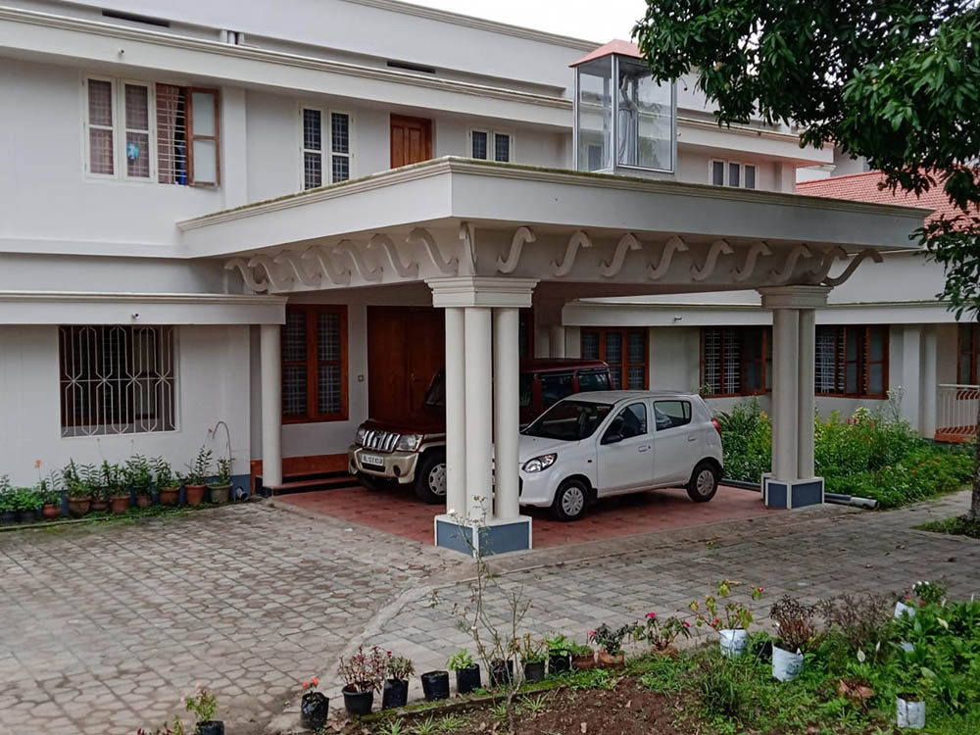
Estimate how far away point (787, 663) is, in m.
6.461
